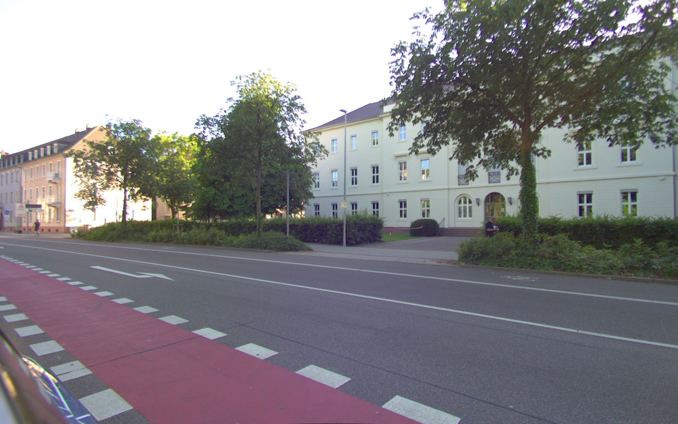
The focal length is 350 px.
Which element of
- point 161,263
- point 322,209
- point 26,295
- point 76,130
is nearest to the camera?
point 26,295

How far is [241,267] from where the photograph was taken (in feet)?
37.6

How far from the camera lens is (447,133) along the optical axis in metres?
12.5

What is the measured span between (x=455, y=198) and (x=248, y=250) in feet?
73.2

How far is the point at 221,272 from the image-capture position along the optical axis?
10344mm

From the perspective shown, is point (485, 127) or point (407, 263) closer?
point (485, 127)

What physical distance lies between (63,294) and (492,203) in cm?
3463

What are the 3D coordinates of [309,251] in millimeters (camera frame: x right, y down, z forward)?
(-1335, 2181, 19251)

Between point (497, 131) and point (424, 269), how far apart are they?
6.02 m

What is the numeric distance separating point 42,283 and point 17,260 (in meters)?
7.79

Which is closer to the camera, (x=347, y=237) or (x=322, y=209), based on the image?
(x=347, y=237)

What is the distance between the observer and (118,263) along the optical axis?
494 inches

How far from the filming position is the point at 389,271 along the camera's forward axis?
35.0ft

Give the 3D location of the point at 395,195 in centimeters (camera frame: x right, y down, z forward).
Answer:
(669, -163, 3814)

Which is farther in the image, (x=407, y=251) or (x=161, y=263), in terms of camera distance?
(x=407, y=251)

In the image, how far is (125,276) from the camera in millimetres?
9515

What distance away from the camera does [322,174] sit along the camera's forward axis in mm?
45433

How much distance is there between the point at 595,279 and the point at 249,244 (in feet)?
51.4

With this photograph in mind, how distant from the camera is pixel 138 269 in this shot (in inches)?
437

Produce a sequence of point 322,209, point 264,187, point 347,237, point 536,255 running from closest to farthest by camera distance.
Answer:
point 536,255
point 347,237
point 264,187
point 322,209

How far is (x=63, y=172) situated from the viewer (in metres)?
51.1

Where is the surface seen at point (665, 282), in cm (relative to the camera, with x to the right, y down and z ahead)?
(831, 175, 883)

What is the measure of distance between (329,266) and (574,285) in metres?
6.90
